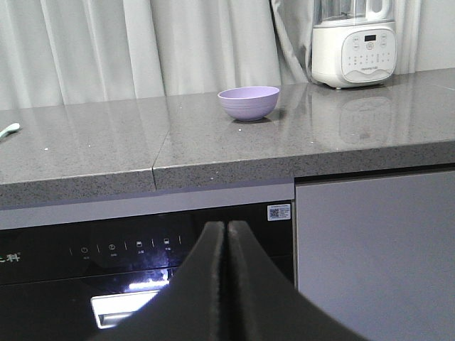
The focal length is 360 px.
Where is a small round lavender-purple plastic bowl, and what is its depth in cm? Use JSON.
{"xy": [249, 103], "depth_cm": 72.3}
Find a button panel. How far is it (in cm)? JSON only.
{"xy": [353, 42], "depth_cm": 92.3}
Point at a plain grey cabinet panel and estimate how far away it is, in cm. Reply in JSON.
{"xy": [377, 242], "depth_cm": 64.3}
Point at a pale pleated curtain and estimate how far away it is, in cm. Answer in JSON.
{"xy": [143, 42], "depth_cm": 110.2}
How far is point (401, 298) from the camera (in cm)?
69.3
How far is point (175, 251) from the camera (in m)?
0.640
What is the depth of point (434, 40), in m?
1.139
